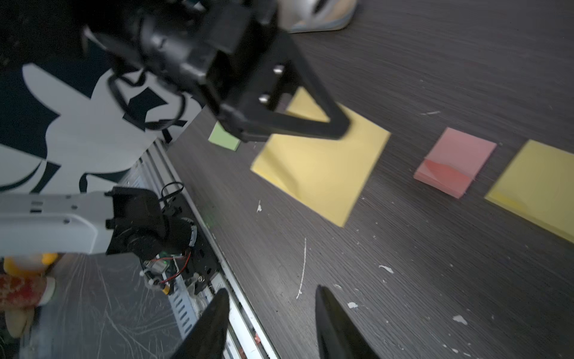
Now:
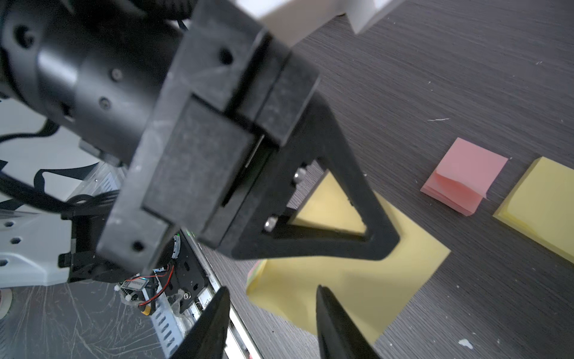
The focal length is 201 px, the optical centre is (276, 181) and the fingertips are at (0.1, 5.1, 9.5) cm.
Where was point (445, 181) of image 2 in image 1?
[435, 166]
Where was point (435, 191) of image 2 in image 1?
[426, 176]
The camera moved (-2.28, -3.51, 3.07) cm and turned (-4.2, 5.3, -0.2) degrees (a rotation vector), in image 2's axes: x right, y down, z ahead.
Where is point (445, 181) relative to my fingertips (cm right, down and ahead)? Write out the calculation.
In image 1: (435, 166)
Lens distortion: small
Corrected for the turn = (435, 166) rotated by (4.2, -5.3, 0.2) degrees = (408, 153)
Parallax in x = 408 - 445 = -37 px
Pixels from centre = 408 - 276 = 132 px
Depth = (focal length * move right - pixels from centre * move ahead) / parallax = (201 * (-2.28) - 132 * 3.07) / (-37) = (-458.28 - 405.24) / (-37) = -863.52 / (-37) = 23.3 cm
Right of the camera = (x - centre x) * depth / focal length = (445 - 276) * 23.3 / 201 = 19.6 cm
Down from the camera = (y - centre y) * depth / focal length = (181 - 181) * 23.3 / 201 = 0.0 cm
From the fingertips = (right, down, depth) - fingertips = (19.6, 0.0, 23.3) - (0.1, 5.1, 9.5) = (19.5, -5.1, 13.8) cm
Would the fingertips close on that exact spot? no
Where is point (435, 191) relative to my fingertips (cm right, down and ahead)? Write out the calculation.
In image 1: (426, 176)
Lens distortion: small
Corrected for the turn = (426, 176) rotated by (4.2, -5.3, 0.2) degrees = (399, 162)
Parallax in x = 399 - 435 = -36 px
Pixels from centre = 399 - 276 = 123 px
Depth = (focal length * move right - pixels from centre * move ahead) / parallax = (201 * (-2.28) - 123 * 3.07) / (-36) = (-458.28 - 377.61) / (-36) = -835.89 / (-36) = 23.2 cm
Right of the camera: about 18.4 cm
Down from the camera: about 1.0 cm
From the fingertips = (right, down, depth) - fingertips = (18.4, 1.0, 23.2) - (0.1, 5.1, 9.5) = (18.3, -4.1, 13.7) cm
Would the fingertips close on that exact spot? no
